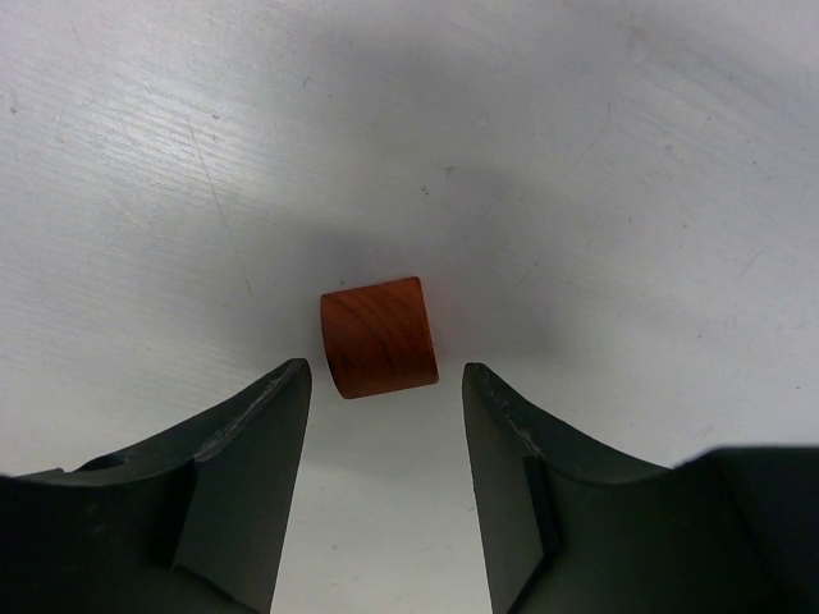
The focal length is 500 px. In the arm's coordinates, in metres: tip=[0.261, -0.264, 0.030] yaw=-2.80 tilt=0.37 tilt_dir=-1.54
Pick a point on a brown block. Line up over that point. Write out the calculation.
Brown block: pixel (376, 335)
Spot straight below the gripper: (386, 371)
Gap right in the picture ≈ -0.002 m
Gap up in the picture ≈ 0.013 m
Picture right, in the arm's axes = (cos(yaw), sin(yaw)) = (cos(-2.80), sin(-2.80)) = (-0.942, -0.335)
Picture up, in the arm's axes = (-sin(yaw), cos(yaw)) = (0.335, -0.942)
Move = gap right × picture right + gap up × picture up = -0.002 × (-0.942, -0.335) + 0.013 × (0.335, -0.942) = (0.006, -0.012) m
Target = tip + move = (0.261, -0.264) + (0.006, -0.012) = (0.267, -0.276) m
Length of the move = √(0.006² + (-0.012)²) = 0.013 m
Lined up before moving (within 0.02 m)? 0.013 < 0.02, so yes
